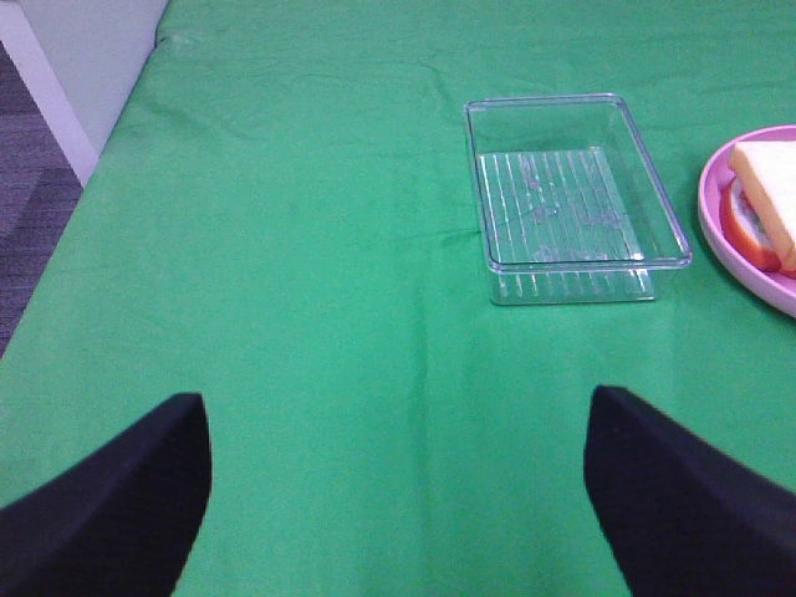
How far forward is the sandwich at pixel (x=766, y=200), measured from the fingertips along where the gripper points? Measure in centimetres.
32.0 cm.
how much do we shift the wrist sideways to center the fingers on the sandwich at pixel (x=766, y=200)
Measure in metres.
0.266 m right.
